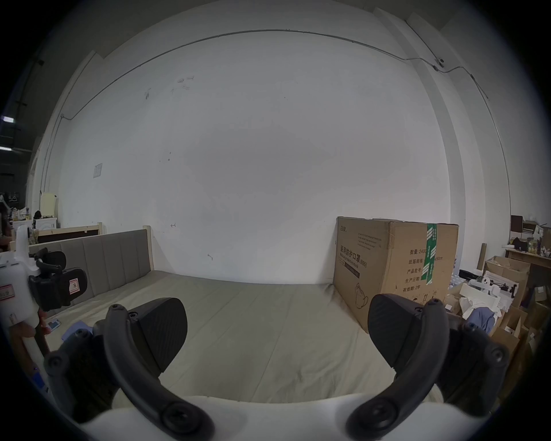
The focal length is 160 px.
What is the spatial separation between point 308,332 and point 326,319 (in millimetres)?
132

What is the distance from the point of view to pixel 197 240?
114.3 cm

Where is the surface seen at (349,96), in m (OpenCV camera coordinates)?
(0.649, -1.082, 1.049)

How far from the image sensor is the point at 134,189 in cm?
113.6

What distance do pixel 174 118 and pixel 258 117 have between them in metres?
0.789

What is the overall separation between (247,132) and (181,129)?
1.981ft

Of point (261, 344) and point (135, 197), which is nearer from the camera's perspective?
point (261, 344)

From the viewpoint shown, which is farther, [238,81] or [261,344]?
[238,81]

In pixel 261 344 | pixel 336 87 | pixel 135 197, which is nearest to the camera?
pixel 261 344

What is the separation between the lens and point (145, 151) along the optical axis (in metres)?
1.120

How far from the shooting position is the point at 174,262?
115.4 centimetres

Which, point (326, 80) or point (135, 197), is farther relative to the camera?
point (135, 197)

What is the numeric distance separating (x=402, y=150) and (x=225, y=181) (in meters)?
1.507

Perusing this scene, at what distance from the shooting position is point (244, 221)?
1.129 metres

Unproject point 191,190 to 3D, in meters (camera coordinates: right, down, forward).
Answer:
(-0.634, -0.229, 1.128)

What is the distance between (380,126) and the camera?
1.056 m

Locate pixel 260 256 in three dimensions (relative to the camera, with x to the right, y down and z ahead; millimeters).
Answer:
(-104, 254, 1135)

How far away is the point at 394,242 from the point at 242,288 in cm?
92.1

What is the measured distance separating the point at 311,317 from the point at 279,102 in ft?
4.819

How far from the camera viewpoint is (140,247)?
3.274ft

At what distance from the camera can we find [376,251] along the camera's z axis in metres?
0.588

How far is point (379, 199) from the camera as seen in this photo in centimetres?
109.3

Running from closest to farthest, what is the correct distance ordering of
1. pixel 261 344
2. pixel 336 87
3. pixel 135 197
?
1. pixel 261 344
2. pixel 336 87
3. pixel 135 197
